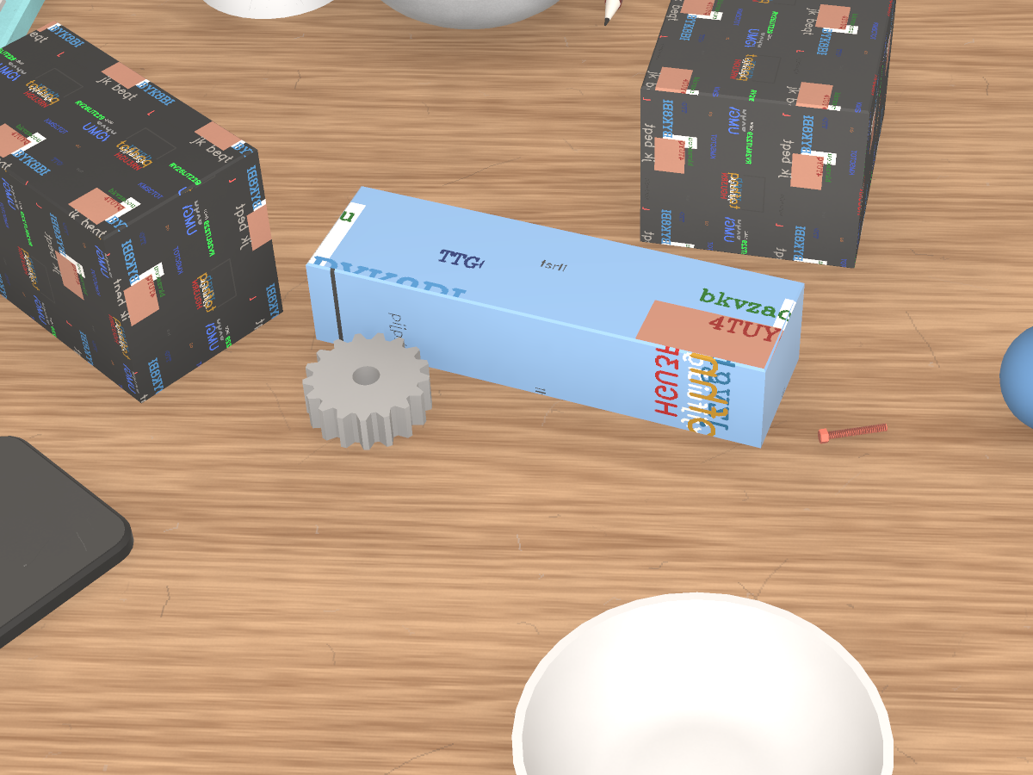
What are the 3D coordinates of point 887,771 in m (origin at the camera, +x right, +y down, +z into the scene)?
(0.106, 0.110, 0.586)

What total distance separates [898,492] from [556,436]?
12.2 cm

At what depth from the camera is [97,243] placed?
2.300 ft

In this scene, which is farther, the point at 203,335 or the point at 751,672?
the point at 203,335

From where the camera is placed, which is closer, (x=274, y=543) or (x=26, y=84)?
(x=274, y=543)

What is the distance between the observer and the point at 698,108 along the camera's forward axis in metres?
0.754

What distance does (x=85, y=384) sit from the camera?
2.492ft

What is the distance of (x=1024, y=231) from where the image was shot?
2.631ft

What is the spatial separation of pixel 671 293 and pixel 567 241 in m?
0.047

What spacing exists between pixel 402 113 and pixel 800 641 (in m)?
0.343

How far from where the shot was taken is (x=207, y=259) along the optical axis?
0.738m

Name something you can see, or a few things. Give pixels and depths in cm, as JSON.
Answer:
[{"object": "bolt", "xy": [849, 432], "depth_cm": 72.1}]

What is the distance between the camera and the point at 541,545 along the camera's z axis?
0.693m

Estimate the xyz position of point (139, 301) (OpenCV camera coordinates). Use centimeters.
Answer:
(-13.4, -3.0, 72.3)

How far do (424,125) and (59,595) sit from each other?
28.5cm

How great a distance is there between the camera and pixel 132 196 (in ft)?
2.335

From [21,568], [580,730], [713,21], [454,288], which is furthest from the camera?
[713,21]

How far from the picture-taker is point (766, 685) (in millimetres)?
633
